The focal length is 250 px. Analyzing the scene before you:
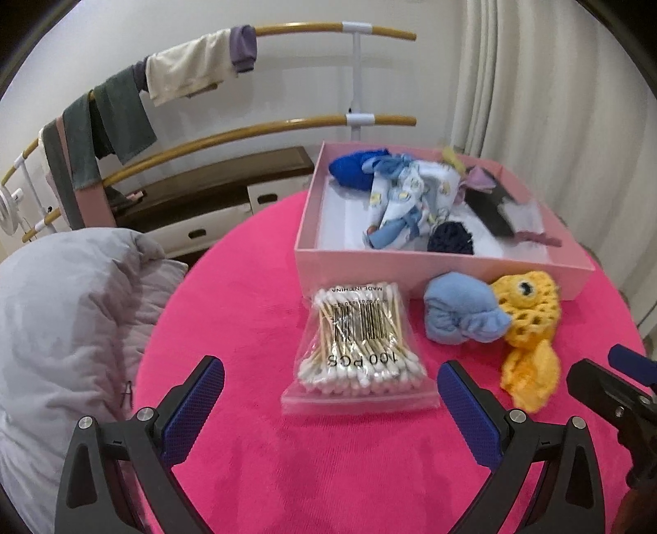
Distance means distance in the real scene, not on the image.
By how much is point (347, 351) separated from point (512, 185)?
0.406 meters

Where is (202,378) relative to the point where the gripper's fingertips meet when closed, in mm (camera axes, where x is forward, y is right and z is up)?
(-41, -50, -4)

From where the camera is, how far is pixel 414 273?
217 mm

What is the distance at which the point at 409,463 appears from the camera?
0.139 m

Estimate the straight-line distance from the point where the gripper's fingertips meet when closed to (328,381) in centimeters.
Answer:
5.2

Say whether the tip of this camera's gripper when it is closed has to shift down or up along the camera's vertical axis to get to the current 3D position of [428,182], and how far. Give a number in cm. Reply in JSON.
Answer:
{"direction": "up", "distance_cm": 15.0}

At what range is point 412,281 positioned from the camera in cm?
22.5

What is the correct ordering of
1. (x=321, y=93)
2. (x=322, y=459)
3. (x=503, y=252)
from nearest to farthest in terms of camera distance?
(x=322, y=459) < (x=503, y=252) < (x=321, y=93)

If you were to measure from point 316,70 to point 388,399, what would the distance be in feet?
5.295

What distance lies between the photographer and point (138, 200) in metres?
1.252

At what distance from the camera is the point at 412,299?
0.242m

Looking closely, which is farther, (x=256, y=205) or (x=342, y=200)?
(x=256, y=205)

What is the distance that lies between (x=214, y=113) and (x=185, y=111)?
0.611 feet

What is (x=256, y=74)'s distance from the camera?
1.068 metres

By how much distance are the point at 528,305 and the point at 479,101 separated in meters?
1.568

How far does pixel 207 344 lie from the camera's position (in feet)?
0.677

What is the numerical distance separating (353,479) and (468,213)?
1.159ft

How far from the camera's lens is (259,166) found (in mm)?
1331

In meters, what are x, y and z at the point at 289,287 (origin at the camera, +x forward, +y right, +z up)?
(0.250, -0.038, -0.006)

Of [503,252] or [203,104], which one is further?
[203,104]

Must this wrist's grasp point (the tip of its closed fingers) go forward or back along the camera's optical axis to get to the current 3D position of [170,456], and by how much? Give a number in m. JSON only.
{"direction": "back", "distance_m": 0.075}

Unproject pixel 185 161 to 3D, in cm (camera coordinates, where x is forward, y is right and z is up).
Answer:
(136.5, -92.8, 77.8)

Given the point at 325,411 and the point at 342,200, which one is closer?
the point at 325,411

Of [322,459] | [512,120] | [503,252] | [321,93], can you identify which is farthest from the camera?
[321,93]

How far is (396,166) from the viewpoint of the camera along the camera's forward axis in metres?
0.281

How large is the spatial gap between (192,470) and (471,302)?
0.806 feet

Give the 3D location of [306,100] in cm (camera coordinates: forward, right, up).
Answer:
(125.9, -13.4, 106.4)
